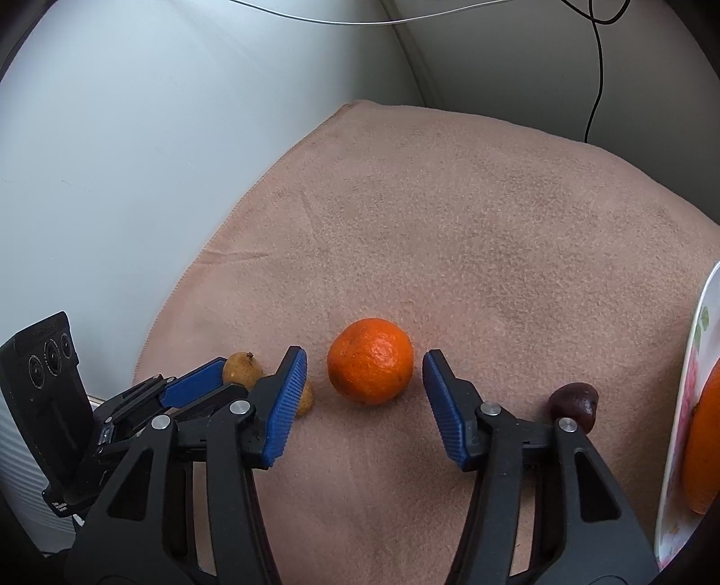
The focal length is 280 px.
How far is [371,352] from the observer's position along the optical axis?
0.113 metres

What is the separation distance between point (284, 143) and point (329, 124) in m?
0.055

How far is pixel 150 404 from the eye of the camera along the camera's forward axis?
0.433ft

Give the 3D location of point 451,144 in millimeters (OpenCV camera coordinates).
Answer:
(69, -109, 187)

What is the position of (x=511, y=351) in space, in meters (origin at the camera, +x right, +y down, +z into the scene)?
(0.070, 0.031, 0.114)

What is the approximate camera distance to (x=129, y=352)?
222mm

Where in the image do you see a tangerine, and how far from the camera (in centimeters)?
[369, 361], 11.1 centimeters

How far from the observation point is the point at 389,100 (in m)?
0.330

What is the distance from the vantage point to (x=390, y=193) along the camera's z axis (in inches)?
7.41

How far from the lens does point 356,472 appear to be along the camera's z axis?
0.376 ft

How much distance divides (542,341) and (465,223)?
0.080 meters

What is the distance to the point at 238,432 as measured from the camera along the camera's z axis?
0.212 feet

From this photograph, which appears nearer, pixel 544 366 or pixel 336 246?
pixel 544 366

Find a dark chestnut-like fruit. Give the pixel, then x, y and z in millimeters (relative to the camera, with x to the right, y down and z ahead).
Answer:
(575, 403), at (83, 47, 77)

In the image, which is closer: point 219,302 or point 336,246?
point 336,246

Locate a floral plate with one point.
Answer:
(675, 450)

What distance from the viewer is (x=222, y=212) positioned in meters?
0.253

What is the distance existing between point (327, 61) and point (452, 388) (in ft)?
1.110

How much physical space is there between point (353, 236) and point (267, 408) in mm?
131

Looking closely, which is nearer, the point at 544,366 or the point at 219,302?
the point at 544,366
